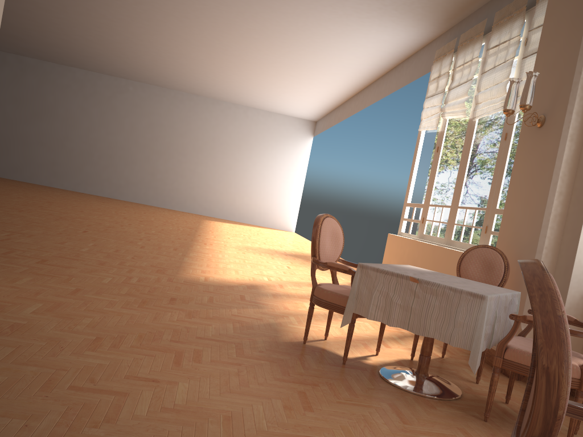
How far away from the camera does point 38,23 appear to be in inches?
468

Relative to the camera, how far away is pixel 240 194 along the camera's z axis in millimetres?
17645

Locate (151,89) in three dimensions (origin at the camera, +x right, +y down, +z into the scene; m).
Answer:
(-4.72, -4.56, 16.98)

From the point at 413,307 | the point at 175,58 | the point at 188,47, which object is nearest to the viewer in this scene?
the point at 413,307

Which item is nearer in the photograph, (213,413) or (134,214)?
(213,413)

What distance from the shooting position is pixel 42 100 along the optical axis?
16.5 m

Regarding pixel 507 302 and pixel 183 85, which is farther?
pixel 183 85

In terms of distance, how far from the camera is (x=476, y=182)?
18.9 feet

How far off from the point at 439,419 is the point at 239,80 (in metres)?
12.4

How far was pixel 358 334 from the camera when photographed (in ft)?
13.7

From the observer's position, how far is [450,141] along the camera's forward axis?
6.65 m

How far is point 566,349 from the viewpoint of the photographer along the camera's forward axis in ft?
2.85

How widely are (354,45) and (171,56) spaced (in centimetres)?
543

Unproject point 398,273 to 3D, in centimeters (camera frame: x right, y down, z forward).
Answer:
(61, 28, 291)

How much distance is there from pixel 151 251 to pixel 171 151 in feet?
37.0

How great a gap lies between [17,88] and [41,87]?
2.48ft

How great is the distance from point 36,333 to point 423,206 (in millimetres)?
5481

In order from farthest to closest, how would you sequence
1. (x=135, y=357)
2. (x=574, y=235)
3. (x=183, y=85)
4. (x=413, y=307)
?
1. (x=183, y=85)
2. (x=574, y=235)
3. (x=413, y=307)
4. (x=135, y=357)

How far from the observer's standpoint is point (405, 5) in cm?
709

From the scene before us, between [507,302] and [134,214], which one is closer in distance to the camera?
[507,302]

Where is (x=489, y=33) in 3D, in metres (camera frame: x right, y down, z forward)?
(2.39, -2.31, 6.09)

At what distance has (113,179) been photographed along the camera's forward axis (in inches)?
669

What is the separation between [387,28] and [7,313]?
7038mm
